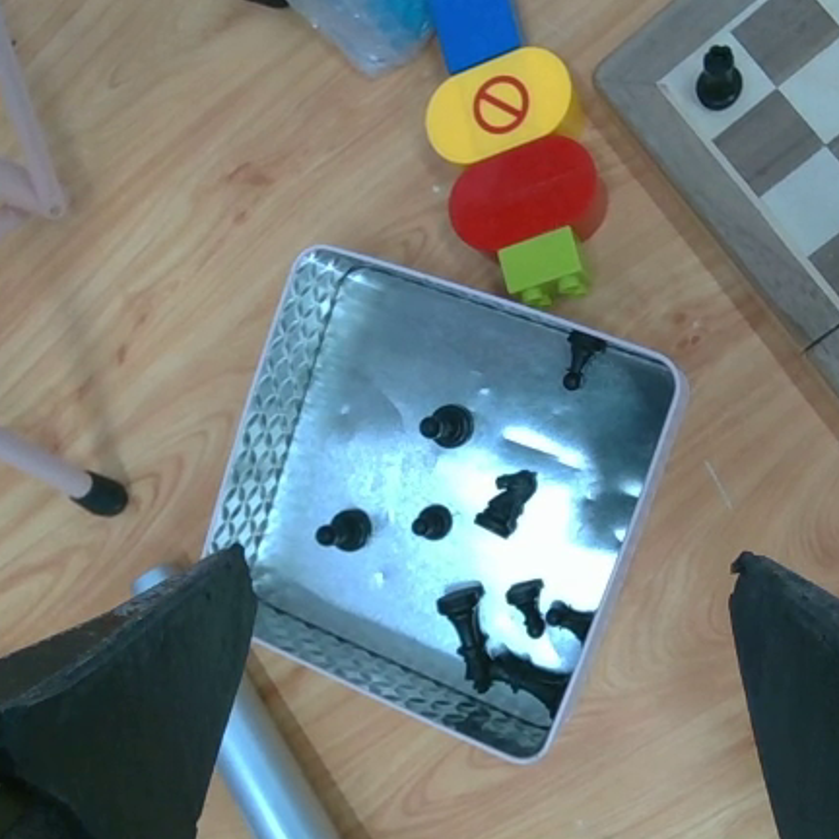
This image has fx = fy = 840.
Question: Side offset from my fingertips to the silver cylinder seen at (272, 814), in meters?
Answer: 0.10 meters to the left or so.

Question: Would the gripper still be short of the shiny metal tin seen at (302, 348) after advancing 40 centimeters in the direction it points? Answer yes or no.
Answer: no

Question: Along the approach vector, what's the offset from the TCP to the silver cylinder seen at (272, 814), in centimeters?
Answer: 4 centimeters or so.

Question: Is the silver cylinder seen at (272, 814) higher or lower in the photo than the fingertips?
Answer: The silver cylinder seen at (272, 814) is lower in the photo.

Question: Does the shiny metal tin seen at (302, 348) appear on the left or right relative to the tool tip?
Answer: Left, judging by the image.

